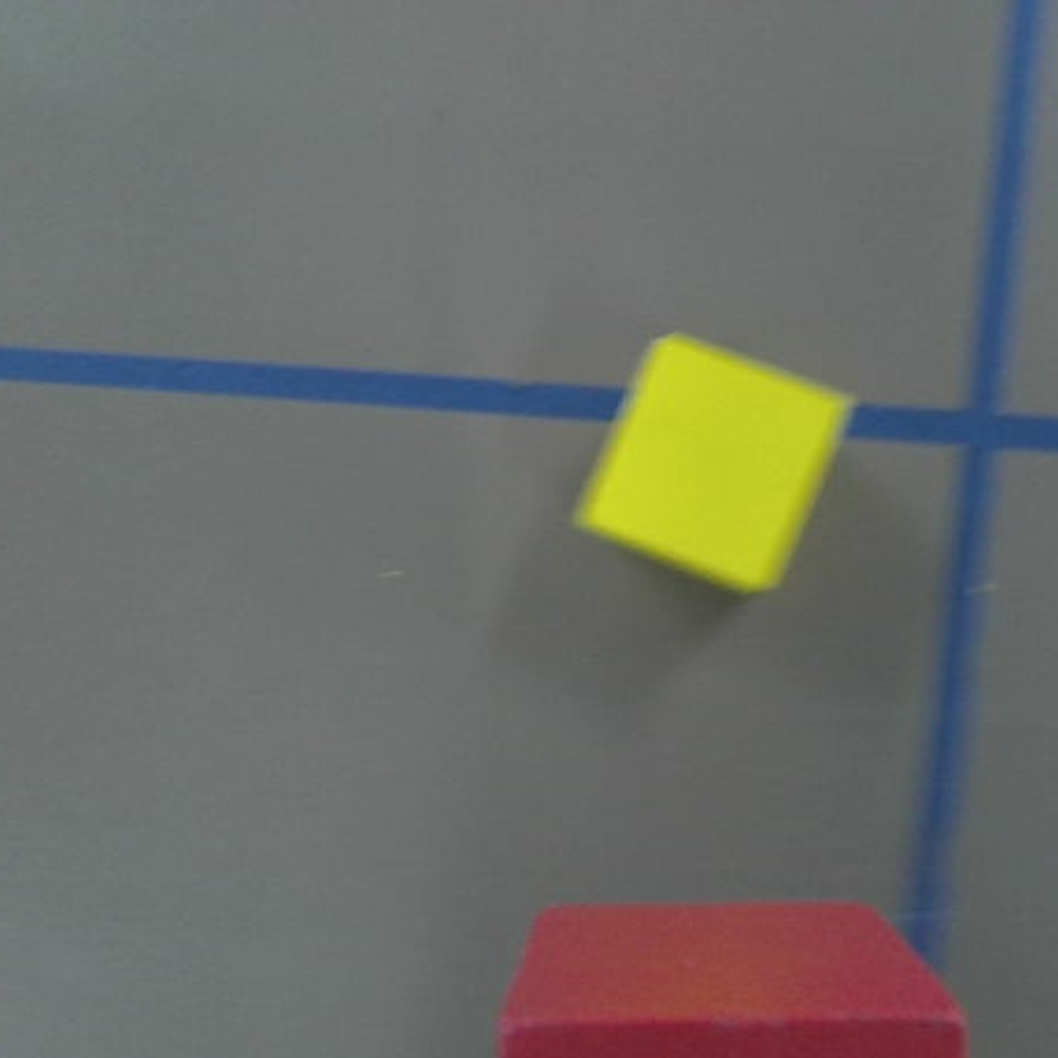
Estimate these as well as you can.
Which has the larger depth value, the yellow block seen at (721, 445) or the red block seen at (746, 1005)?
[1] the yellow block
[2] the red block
1
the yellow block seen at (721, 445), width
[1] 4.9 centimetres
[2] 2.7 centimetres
1
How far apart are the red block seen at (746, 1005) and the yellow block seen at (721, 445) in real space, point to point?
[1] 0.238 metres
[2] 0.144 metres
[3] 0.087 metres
2
